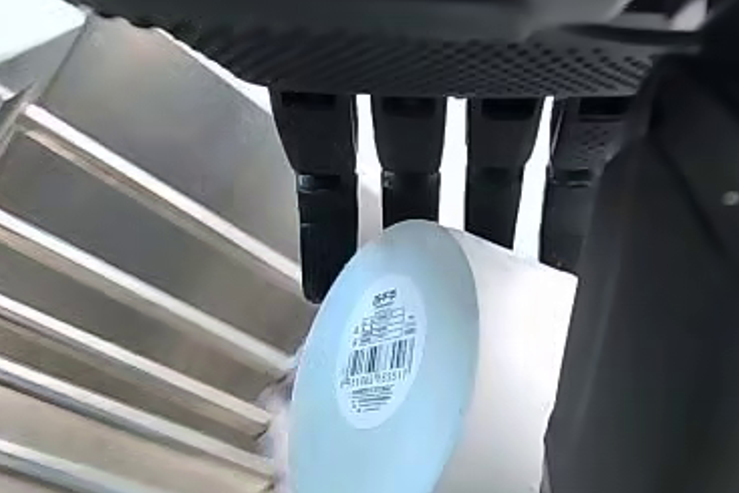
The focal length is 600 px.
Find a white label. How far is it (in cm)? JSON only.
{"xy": [379, 359], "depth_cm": 11.0}
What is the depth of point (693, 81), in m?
0.050
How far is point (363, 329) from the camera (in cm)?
11.7
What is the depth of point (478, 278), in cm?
9.9
